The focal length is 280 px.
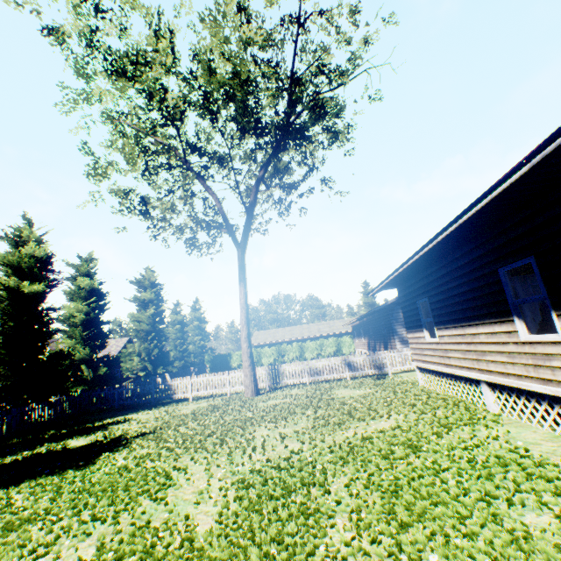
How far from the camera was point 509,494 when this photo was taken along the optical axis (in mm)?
3777

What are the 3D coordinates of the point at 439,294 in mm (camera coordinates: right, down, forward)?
(5246, 448, 9250)

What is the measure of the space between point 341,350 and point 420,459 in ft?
124

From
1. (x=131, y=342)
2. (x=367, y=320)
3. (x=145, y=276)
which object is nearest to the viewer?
(x=367, y=320)

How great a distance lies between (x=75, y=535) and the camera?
173 inches

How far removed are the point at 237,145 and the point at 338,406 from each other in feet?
51.0

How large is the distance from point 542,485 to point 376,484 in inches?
89.1

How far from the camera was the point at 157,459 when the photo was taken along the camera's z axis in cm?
718

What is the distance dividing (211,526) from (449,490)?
3515mm

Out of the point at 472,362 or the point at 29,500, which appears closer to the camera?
the point at 29,500

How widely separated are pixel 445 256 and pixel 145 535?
9.35 meters

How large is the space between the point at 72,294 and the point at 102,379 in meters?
7.26

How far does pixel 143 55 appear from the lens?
12.9 meters

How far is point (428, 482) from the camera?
4.49m

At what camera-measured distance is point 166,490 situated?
219 inches

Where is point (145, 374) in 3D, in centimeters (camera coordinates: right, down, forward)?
(-1477, 1035, 3080)

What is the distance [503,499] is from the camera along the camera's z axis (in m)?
3.82

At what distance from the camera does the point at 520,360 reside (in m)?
6.11

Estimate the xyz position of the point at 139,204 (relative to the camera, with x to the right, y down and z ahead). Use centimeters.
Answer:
(-746, -402, 1487)

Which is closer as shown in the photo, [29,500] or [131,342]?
[29,500]

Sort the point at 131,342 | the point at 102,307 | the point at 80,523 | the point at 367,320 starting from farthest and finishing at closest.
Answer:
the point at 131,342, the point at 367,320, the point at 102,307, the point at 80,523

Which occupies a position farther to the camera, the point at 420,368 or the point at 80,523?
the point at 420,368

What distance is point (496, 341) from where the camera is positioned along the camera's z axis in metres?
6.79
